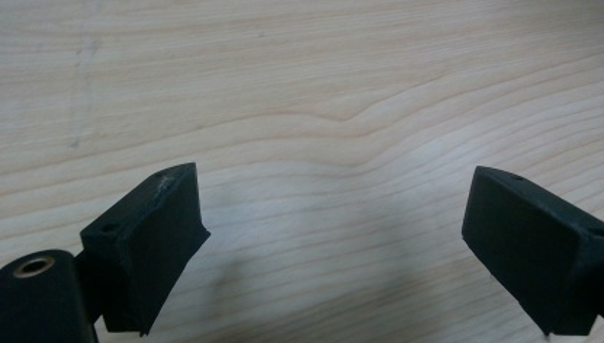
I want to know how far the surface at (359, 329) is from the surface at (328, 199). Approx. 47 mm
How far from the camera would you say the surface at (222, 13) is? Approx. 184 mm
Camera-to-surface at (366, 211) range? Approx. 122 mm
